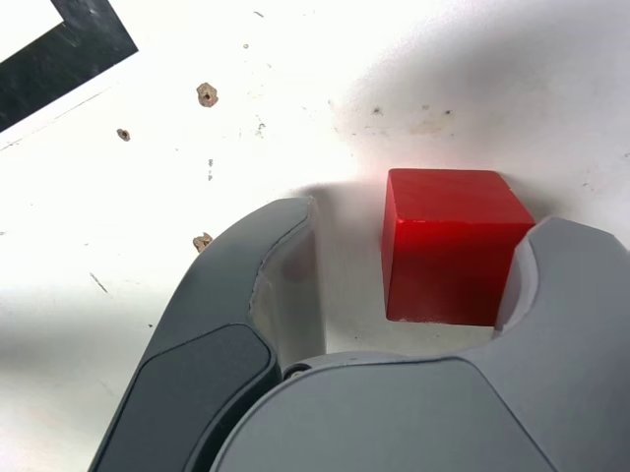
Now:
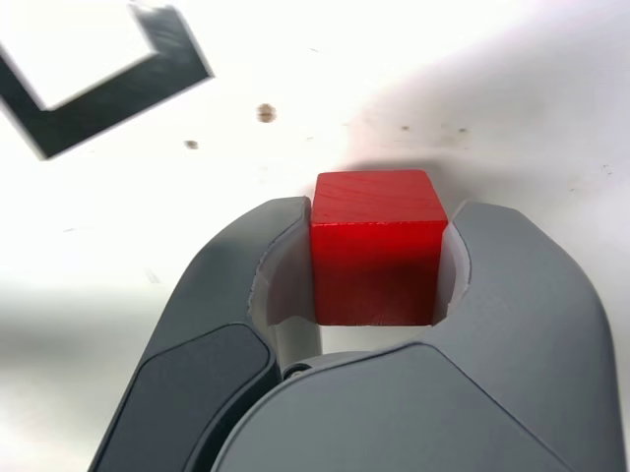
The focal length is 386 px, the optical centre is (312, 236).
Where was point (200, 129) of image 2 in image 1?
[133, 116]
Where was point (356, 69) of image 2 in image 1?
[313, 37]
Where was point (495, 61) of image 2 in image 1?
[487, 23]
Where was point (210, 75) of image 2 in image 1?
[137, 49]
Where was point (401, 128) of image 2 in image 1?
[372, 110]
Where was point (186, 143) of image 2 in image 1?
[119, 133]
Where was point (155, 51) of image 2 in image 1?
[68, 20]
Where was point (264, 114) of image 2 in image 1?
[204, 96]
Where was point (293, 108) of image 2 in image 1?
[240, 89]
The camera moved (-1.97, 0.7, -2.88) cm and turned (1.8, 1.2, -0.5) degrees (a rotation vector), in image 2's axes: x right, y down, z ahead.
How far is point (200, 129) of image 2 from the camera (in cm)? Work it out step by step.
Match in image 1: (133, 116)
Lens distortion: small
Without the rotation = (133, 116) rotated by (-1.8, -1.2, 0.5) degrees = (126, 126)
Disparity in x = 126 − 200 = -74 px
Pixels from centre = 126 − 312 = -186 px
Depth = (focal length × move right − pixels from centre × move ahead) ÷ disparity = (386 × (-1.97) − (-186) × (-2.88)) ÷ (-74) = (-760.42 − 535.68) ÷ (-74) = -1296.1 ÷ (-74) = 17.5 cm
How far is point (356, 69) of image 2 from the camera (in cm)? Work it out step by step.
Match in image 1: (313, 37)
Lens distortion: small
Without the rotation = (313, 37) rotated by (-1.8, -1.2, 0.5) degrees = (307, 52)
Disparity in x = 307 − 356 = -49 px
Pixels from centre = 307 − 312 = -5 px
Depth = (focal length × move right − pixels from centre × move ahead) ÷ disparity = (386 × (-1.97) − (-5) × (-2.88)) ÷ (-49) = (-760.42 − 14.4) ÷ (-49) = -774.82 ÷ (-49) = 15.8 cm
